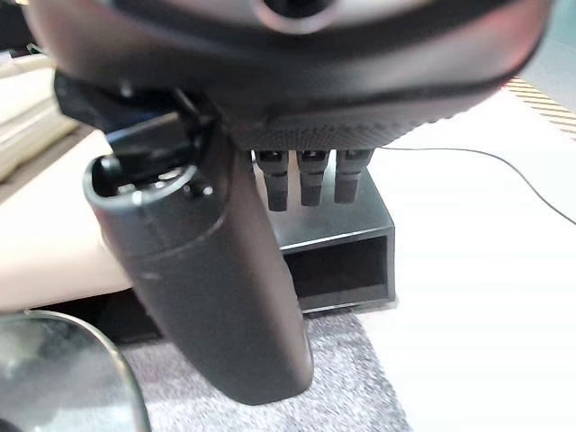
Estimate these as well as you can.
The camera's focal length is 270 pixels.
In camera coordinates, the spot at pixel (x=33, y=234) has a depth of forty-five centimetres.
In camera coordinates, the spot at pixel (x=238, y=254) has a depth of six centimetres.
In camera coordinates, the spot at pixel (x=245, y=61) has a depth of four centimetres.
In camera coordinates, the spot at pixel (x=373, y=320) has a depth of fifty-one centimetres.
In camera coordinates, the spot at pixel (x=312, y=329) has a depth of fifty-three centimetres.
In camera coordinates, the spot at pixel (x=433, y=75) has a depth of five centimetres.
